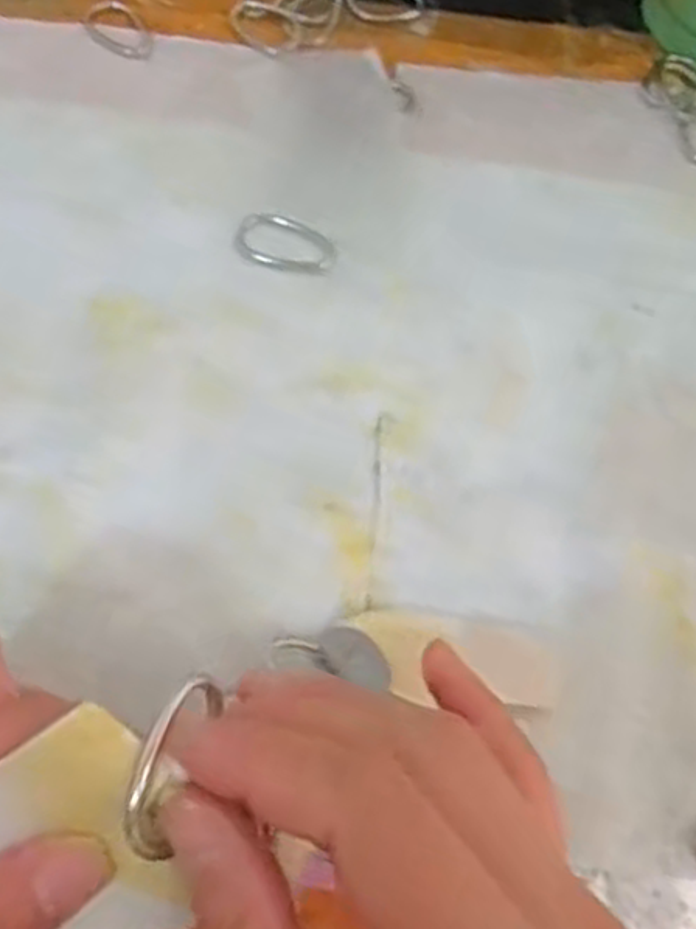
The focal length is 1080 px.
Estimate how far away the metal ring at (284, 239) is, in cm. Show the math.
Endpoints: (235, 232), (335, 258)
True span ≈ 3.5 cm
Span in the image = √((335 − 235)² + (258 − 232)²) = 103 px
Distance = focal length × true span / span in the image = 1080 × 3.5 / 103 = 36.7 cm
